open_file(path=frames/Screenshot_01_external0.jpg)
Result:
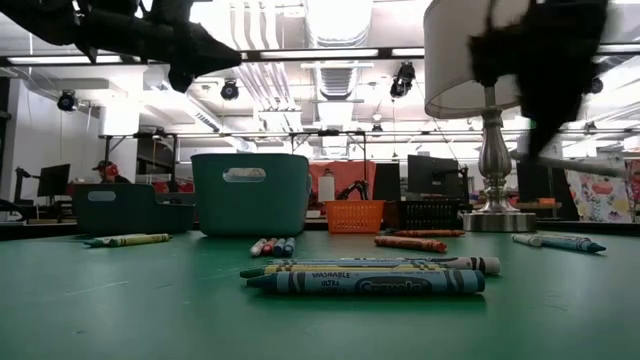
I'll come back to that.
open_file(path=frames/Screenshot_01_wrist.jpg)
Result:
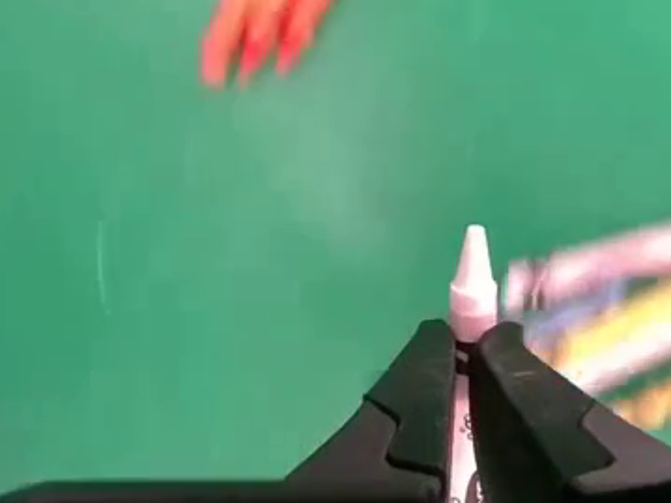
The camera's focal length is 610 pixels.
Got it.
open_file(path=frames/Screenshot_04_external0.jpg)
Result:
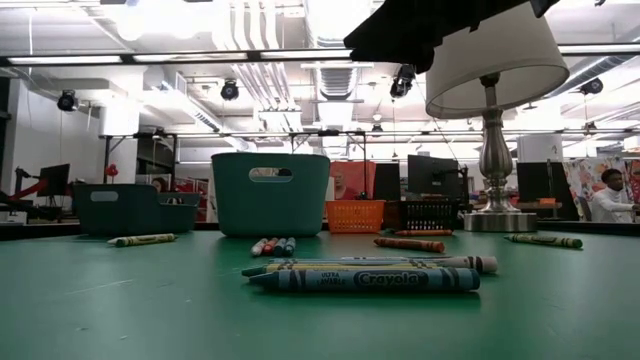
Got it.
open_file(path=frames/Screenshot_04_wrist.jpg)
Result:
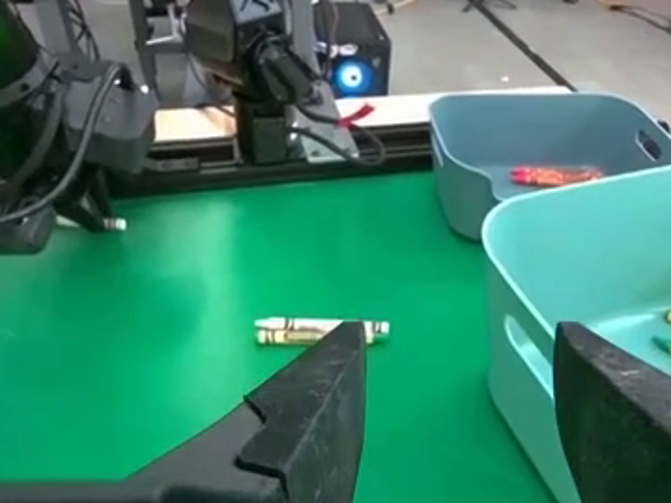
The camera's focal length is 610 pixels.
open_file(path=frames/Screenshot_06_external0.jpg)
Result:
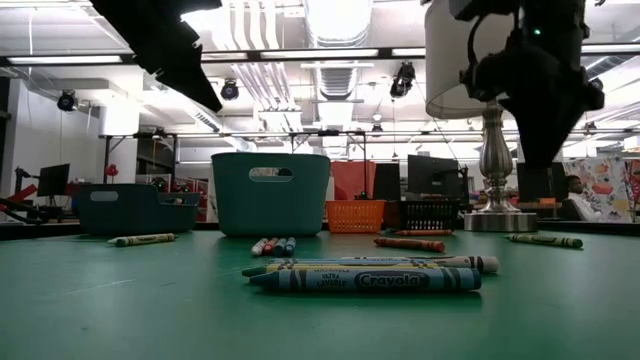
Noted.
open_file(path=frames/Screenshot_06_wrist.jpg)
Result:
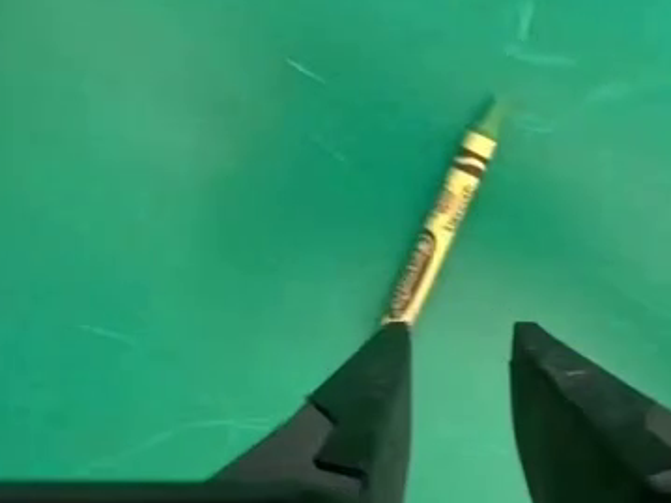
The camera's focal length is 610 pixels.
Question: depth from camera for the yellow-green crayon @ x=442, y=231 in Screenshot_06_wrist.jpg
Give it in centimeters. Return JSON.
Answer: {"result_cm": 17.9}

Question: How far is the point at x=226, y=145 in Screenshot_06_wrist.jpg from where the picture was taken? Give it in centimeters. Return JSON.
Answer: {"result_cm": 18.5}

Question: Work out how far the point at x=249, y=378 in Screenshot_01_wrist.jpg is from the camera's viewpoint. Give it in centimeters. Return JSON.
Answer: {"result_cm": 20.5}

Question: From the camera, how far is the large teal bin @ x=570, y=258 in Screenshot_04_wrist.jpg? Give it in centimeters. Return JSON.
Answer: {"result_cm": 38.0}

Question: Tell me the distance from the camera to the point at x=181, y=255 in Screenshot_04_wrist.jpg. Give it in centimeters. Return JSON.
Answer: {"result_cm": 51.1}

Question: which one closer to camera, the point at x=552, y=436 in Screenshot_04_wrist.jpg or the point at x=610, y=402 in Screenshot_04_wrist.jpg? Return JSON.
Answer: {"result": "point at x=610, y=402 in Screenshot_04_wrist.jpg"}

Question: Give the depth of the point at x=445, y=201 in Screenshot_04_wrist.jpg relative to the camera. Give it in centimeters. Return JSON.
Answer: {"result_cm": 51.5}

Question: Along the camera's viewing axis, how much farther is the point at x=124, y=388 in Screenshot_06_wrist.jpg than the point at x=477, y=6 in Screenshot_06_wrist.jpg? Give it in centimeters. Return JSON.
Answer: {"result_cm": 3.4}

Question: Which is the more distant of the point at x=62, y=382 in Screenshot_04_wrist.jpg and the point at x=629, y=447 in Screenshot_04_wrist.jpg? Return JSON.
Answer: {"result": "point at x=62, y=382 in Screenshot_04_wrist.jpg"}

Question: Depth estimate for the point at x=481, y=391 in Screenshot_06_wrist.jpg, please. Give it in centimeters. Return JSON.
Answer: {"result_cm": 19.2}

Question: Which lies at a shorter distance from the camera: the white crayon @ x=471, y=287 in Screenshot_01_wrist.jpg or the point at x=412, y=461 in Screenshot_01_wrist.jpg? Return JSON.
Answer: {"result": "point at x=412, y=461 in Screenshot_01_wrist.jpg"}

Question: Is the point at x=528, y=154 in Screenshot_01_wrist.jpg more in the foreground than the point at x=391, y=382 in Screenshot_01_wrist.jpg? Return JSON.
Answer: {"result": false}

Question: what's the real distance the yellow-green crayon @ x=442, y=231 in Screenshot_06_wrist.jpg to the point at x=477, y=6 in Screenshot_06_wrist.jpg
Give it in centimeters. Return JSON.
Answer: {"result_cm": 6.5}

